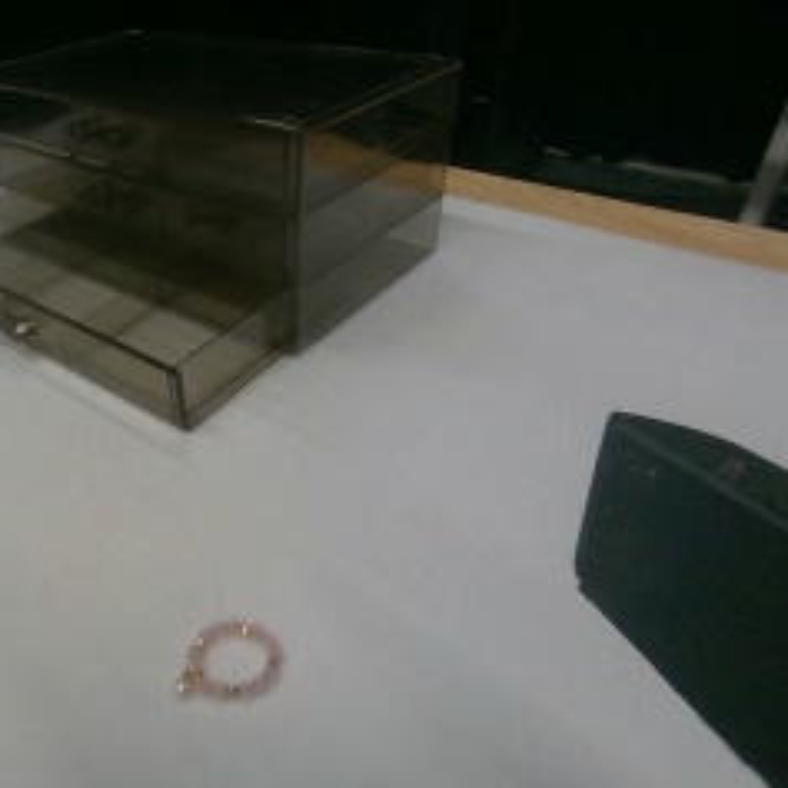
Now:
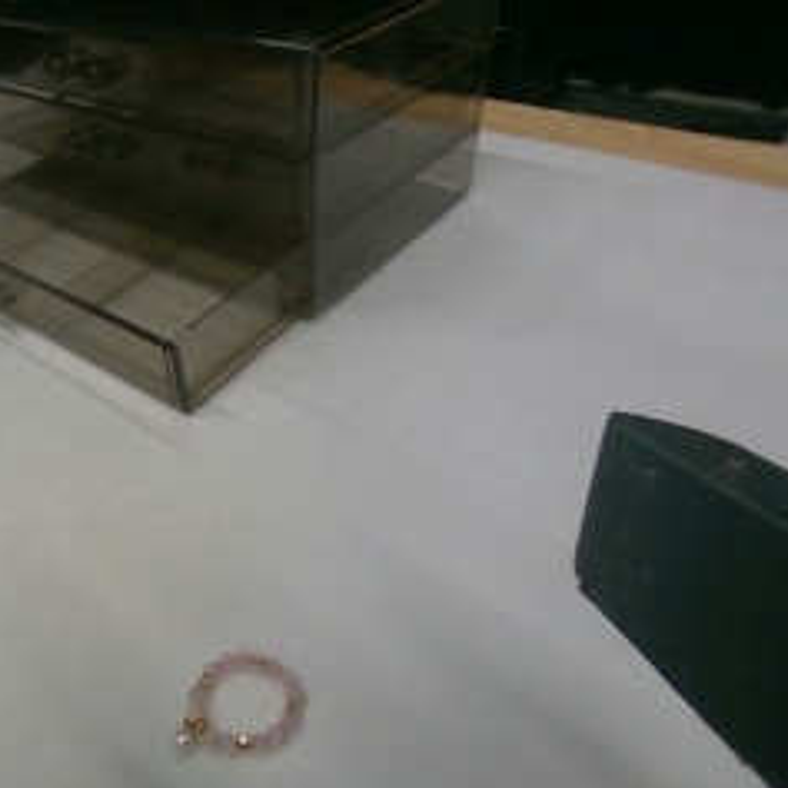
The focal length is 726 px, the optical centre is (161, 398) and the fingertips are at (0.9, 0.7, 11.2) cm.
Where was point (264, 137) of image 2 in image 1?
[256, 198]
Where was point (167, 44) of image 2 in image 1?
[173, 119]
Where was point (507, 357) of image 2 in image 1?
[467, 390]
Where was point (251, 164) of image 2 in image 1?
[244, 220]
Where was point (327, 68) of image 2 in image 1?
[314, 140]
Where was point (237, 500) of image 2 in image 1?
[229, 503]
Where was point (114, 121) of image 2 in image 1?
[125, 180]
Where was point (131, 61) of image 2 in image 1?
[144, 130]
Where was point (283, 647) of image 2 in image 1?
[267, 619]
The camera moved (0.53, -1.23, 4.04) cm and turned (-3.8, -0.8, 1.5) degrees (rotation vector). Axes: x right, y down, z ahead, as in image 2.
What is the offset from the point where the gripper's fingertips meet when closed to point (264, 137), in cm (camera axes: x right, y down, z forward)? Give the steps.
Same point in image 1: (256, 198)
Lens distortion: small
Without the rotation = (256, 198) rotated by (3.8, 0.8, -1.5) degrees = (262, 142)
Parallax in y = 142 - 137 = 5 px, too small to triangulate
Depth ~ 25.8 cm
Right of the camera = (x - centre x) * depth / focal length = (264 - 161) * 25.8 / 726 = 3.7 cm
Down from the camera = (y - centre y) * depth / focal length = (137 - 398) * 25.8 / 726 = -9.3 cm
Offset = (right, down, depth) - fingertips = (3.7, -9.3, 25.8) - (0.9, 0.7, 11.2) = (2.8, -10.0, 14.6) cm
Between the fingers? no
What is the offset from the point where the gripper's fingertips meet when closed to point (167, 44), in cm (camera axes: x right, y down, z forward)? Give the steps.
Same point in image 1: (173, 119)
Lens distortion: small
Without the rotation = (173, 119) rotated by (3.8, 0.8, -1.5) degrees = (175, 62)
Parallax in y = 62 - 44 = 18 px
Pixels from centre = 62 - 398 = -336 px
Depth = (focal length * move down - pixels from centre * move ahead) / parallax = (726 * (-1.23) - (-336) * 4.04) / 18 = (-892.98 - (-1357.44)) / 18 = 464.46 / 18 = 25.8 cm
Right of the camera = (x - centre x) * depth / focal length = (167 - 161) * 25.8 / 726 = 0.2 cm
Down from the camera = (y - centre y) * depth / focal length = (44 - 398) * 25.8 / 726 = -12.6 cm
Offset = (right, down, depth) - fingertips = (0.2, -12.6, 25.8) - (0.9, 0.7, 11.2) = (-0.7, -13.3, 14.6) cm
Between the fingers? no
